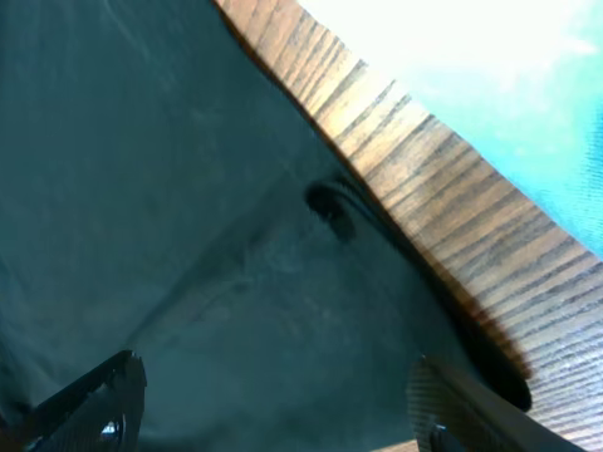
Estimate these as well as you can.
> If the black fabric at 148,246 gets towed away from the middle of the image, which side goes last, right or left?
right
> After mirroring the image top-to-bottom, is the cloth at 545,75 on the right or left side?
right
